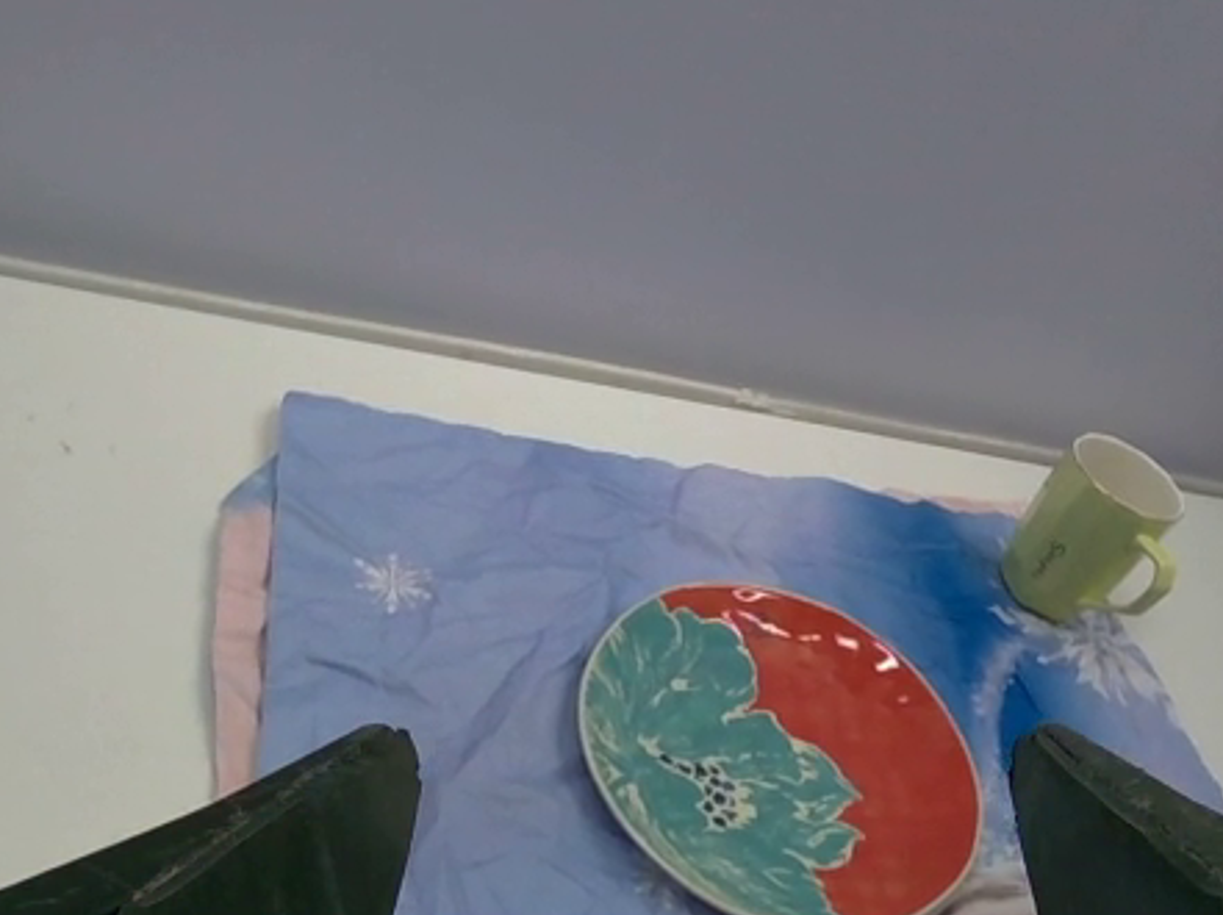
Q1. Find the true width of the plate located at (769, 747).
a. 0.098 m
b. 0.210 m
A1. b.

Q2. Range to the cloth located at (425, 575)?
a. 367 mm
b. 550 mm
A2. b.

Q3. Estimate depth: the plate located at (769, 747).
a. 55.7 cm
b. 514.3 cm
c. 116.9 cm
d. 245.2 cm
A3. a.

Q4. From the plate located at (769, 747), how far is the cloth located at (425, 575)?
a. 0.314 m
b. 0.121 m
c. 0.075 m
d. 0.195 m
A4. d.

